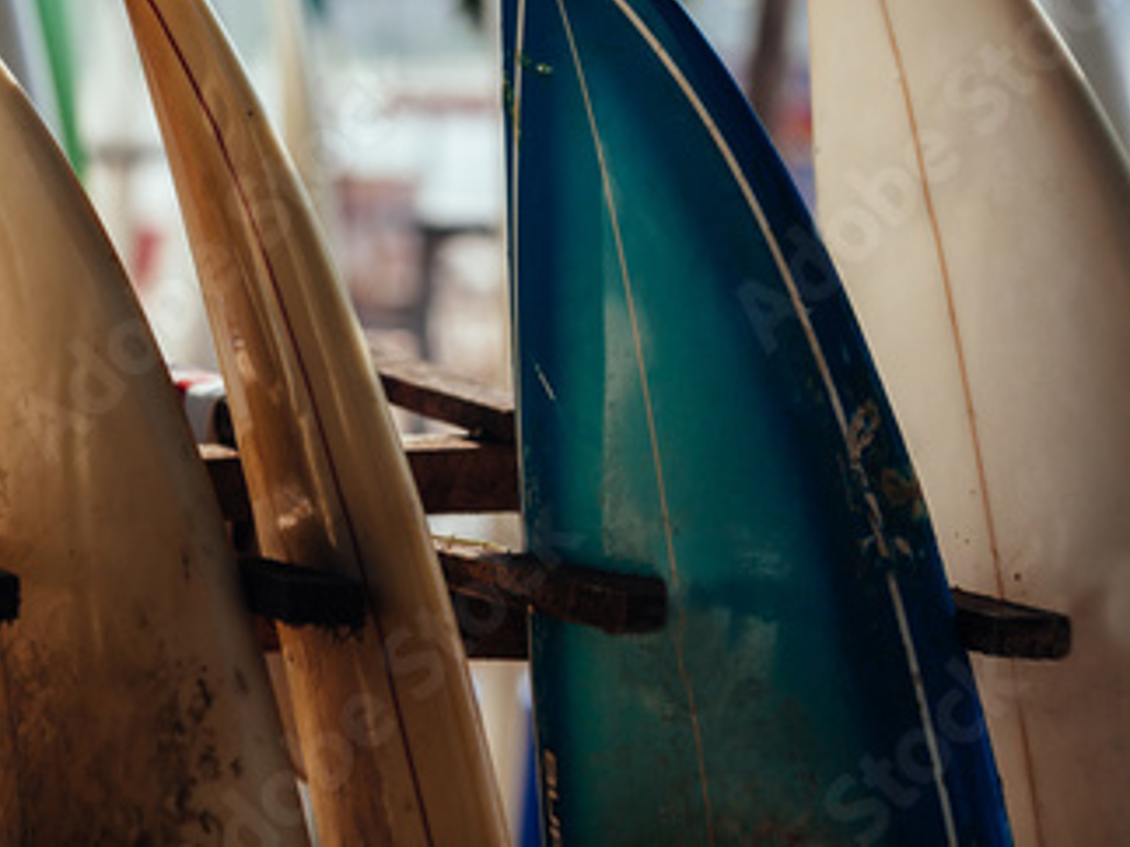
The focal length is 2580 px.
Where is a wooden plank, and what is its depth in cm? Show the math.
Position in the image: (428, 463)
Edge pixels: (211, 481), (516, 474)
Size in the image = sqrt((516 - 211)^2 + (481 - 474)^2) = 305 px
True size: about 27.0 cm
Depth = focal length * true size / size in the image = 2580 * 27.0 / 305 = 228.4 cm
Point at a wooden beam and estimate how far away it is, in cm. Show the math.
Position in the image: (446, 397)
Edge pixels: (376, 362), (516, 428)
Size in the image = sqrt((516 - 376)^2 + (428 - 362)^2) = 155 px
True size: about 14.0 cm
Depth = focal length * true size / size in the image = 2580 * 14.0 / 155 = 233.0 cm
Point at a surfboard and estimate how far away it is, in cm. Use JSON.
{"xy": [704, 442], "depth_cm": 202.2}
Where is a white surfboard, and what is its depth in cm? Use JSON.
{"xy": [309, 435], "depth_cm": 197.6}
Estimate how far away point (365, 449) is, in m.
1.96
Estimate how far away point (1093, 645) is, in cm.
217.2
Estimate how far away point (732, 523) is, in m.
2.02
